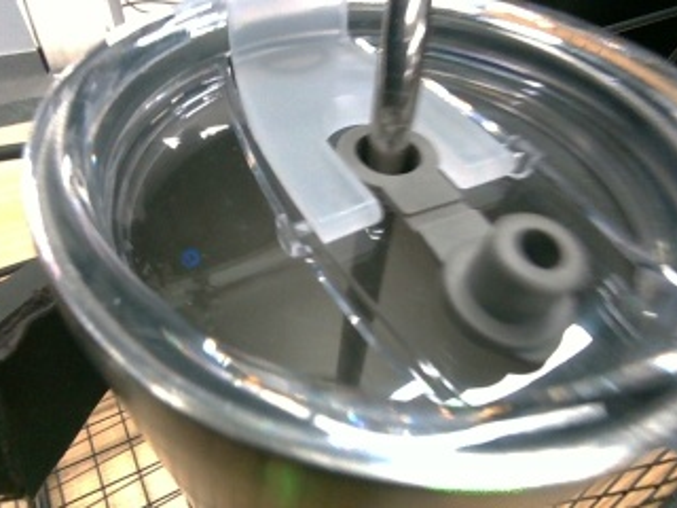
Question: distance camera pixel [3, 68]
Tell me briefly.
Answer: The depth is 1.47 metres.

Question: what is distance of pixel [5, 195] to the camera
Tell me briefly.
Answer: Approximately 0.27 metres.

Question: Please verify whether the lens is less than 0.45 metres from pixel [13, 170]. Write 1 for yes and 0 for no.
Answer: 1

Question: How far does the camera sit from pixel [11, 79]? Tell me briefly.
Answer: Pixel [11, 79] sits about 1.49 metres away.

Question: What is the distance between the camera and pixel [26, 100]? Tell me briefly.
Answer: It's about 1.43 metres away.

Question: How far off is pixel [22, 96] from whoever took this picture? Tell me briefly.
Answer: 1.45 metres from the camera.

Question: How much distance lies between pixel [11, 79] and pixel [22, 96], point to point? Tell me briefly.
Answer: Close to 0.11 metres.

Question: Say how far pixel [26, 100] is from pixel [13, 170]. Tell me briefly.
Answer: They're about 1.47 metres apart.

